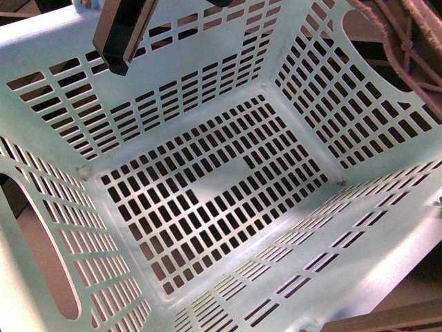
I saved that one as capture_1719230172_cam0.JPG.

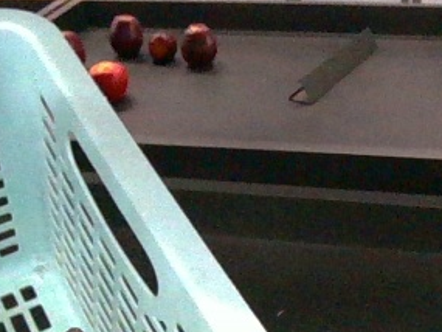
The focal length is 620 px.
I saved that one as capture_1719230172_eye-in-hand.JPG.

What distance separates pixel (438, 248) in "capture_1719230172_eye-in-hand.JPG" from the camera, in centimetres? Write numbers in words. Seventy-six centimetres
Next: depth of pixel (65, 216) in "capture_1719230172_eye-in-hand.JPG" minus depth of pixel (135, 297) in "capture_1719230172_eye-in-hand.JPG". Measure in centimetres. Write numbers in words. Eight centimetres
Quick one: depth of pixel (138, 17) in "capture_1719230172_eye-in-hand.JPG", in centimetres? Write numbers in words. One hundred fifty-eight centimetres
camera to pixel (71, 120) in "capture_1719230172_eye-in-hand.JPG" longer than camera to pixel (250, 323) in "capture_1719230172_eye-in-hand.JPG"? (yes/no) Yes
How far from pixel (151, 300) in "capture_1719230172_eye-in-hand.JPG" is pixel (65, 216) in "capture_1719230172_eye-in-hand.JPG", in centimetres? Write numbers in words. Twelve centimetres
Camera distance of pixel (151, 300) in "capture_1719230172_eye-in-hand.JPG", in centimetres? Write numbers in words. Twenty-nine centimetres
